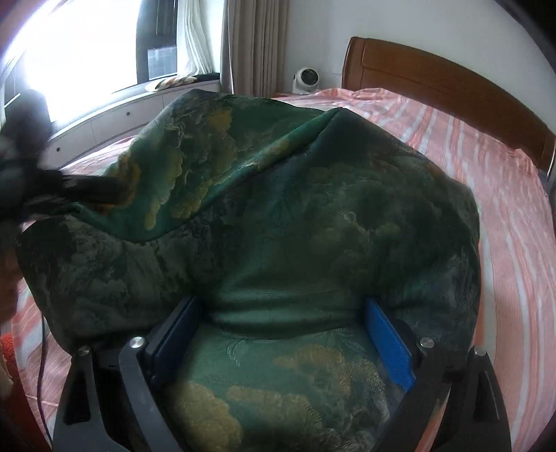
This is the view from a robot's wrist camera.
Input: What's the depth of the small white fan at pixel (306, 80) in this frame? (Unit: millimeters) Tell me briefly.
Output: That's 1883 mm.
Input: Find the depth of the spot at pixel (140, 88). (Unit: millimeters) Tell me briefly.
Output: It's 1521 mm away.
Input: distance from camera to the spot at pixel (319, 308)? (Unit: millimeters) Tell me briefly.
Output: About 100 mm from the camera.
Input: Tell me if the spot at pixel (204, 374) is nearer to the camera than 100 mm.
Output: Yes
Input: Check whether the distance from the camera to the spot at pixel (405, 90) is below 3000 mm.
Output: Yes
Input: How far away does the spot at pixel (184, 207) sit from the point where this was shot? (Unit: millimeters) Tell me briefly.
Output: 115 mm from the camera.
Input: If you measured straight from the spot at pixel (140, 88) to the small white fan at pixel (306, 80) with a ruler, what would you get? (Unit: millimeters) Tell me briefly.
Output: I get 1838 mm.
